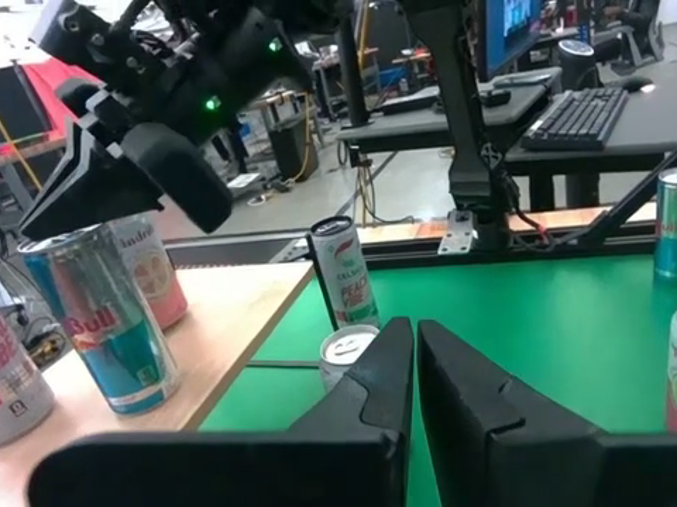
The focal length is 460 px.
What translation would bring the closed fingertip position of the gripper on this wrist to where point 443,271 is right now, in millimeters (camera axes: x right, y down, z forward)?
(147, 8, 599)

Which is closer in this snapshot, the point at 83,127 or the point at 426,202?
the point at 83,127

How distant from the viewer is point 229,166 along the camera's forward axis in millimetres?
4734

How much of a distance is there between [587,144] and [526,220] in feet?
0.998

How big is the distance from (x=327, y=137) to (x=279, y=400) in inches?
197.88

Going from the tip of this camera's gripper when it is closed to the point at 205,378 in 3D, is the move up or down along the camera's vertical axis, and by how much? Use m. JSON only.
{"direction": "down", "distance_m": 0.076}

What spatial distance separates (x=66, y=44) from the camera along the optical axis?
9.79 inches

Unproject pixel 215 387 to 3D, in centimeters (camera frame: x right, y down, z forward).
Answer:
(-9.1, 10.0, 34.4)

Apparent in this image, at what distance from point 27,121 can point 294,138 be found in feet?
7.648

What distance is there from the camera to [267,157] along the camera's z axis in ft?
16.643

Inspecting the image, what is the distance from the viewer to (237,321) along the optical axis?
422mm

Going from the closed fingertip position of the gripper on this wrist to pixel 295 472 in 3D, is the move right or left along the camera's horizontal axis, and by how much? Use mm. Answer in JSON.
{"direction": "left", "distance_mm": 22}

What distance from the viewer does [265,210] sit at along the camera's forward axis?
3959 mm

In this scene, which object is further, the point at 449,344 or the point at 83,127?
the point at 83,127

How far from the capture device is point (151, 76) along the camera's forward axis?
0.920ft

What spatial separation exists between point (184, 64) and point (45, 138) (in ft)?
14.920

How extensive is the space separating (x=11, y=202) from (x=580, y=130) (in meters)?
4.409

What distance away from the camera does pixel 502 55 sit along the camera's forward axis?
98.3cm

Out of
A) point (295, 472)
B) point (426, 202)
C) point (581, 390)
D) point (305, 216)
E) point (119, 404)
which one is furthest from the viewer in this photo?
point (305, 216)

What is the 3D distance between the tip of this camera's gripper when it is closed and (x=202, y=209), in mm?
181

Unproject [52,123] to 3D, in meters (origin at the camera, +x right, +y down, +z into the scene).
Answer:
(-2.580, -1.182, 4.322)

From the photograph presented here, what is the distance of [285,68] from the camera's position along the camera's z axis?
32.8 centimetres

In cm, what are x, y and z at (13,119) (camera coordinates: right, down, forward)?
(-280.3, -116.5, 414.8)

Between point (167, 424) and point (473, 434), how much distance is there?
0.995 ft

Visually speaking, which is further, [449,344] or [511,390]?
[449,344]

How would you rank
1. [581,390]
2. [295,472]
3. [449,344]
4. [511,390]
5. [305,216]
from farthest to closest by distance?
[305,216]
[581,390]
[449,344]
[511,390]
[295,472]

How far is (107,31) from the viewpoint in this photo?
10.05 inches
